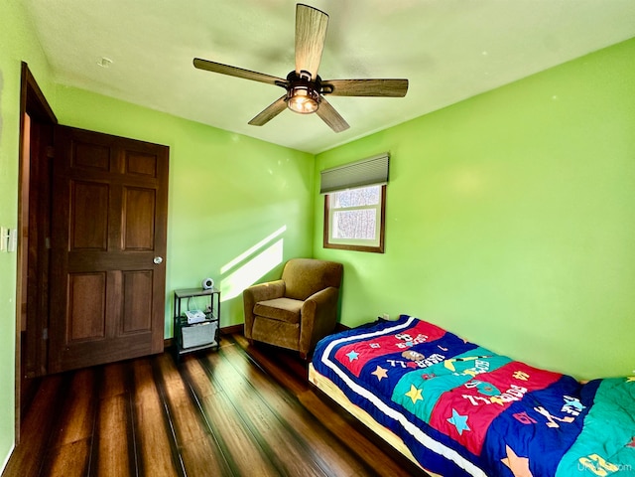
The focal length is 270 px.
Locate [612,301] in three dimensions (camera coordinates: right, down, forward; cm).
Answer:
(179, 38, 161)

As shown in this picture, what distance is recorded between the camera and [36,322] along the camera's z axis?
2156 mm

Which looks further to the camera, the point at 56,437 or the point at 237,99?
the point at 237,99

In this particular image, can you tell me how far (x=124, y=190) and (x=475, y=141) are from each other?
315 cm

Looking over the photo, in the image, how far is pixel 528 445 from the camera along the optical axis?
1186 millimetres

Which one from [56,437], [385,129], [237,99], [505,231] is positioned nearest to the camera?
[56,437]

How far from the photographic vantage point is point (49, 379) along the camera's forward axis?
216cm

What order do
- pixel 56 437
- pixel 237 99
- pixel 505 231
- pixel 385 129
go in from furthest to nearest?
pixel 385 129
pixel 237 99
pixel 505 231
pixel 56 437

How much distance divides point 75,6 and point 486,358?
3457mm

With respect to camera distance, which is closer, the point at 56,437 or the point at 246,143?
the point at 56,437

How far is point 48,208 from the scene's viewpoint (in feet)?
7.15

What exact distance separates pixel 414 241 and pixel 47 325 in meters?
3.31

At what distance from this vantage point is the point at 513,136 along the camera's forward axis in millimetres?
2025

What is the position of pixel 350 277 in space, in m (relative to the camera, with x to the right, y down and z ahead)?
(0.42, 0.49, 3.34)

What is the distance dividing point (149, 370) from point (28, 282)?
118cm

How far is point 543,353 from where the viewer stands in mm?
1887

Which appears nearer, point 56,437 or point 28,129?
point 56,437

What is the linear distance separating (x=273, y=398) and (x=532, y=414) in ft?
5.33

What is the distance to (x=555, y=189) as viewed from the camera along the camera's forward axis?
183 cm

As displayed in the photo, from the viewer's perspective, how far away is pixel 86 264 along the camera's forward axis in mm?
2328

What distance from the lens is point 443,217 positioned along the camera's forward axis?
246 cm

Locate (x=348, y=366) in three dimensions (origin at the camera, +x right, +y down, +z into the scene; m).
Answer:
(0.23, 0.93, 1.95)

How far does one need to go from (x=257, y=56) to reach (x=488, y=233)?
2.21m
